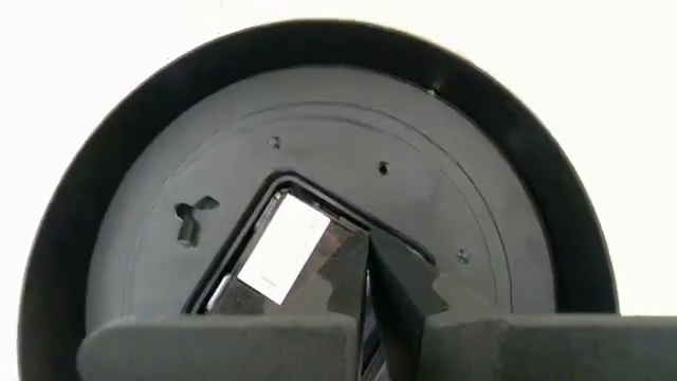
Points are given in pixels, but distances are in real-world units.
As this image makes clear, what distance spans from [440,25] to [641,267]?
138mm

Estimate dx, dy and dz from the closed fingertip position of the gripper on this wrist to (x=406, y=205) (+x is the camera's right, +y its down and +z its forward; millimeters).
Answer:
(16, -13, 25)

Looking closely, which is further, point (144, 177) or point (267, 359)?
point (144, 177)

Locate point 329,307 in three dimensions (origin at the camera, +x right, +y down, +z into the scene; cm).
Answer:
(-0.2, 2.0, 6.0)

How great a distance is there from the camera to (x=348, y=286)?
0.07 m

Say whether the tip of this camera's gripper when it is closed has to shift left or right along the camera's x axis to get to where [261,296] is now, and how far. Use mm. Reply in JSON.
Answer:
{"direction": "left", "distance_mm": 39}

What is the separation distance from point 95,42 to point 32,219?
9.3cm

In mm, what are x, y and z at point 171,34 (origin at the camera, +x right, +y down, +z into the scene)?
(-85, -80, 173)

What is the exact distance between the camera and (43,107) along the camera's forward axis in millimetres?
169

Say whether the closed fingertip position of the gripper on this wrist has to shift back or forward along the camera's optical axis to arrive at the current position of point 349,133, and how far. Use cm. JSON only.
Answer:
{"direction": "forward", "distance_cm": 3.1}

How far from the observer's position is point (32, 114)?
0.17m

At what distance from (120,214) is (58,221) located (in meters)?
0.02

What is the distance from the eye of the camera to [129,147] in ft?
0.46

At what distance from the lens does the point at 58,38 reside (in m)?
0.18

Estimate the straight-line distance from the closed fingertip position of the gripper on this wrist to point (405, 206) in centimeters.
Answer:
3.2

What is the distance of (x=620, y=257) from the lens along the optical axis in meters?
0.14

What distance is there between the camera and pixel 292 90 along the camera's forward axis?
0.466 feet

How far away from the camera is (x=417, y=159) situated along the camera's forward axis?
0.457ft

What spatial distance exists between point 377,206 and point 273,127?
2.09 inches

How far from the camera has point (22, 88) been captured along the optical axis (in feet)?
0.56

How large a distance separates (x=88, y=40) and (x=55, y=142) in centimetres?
5.6

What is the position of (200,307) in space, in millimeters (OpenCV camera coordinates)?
(-52, 43, 128)

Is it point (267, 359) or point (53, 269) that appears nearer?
point (267, 359)

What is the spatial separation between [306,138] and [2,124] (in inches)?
6.09
